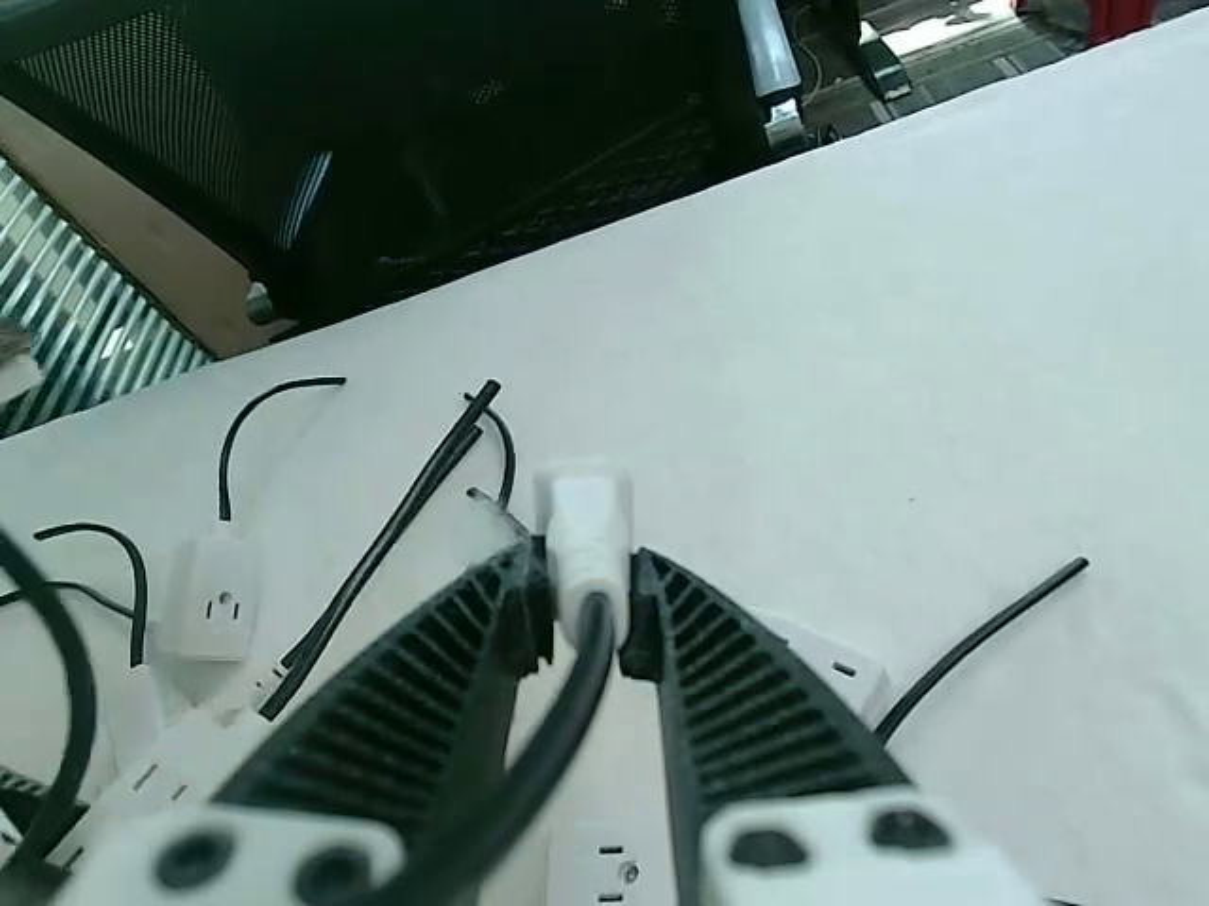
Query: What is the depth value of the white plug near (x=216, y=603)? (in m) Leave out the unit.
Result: 0.337
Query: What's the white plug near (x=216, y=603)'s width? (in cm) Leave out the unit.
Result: 3.2
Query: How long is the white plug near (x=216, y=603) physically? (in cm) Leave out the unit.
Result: 5.4
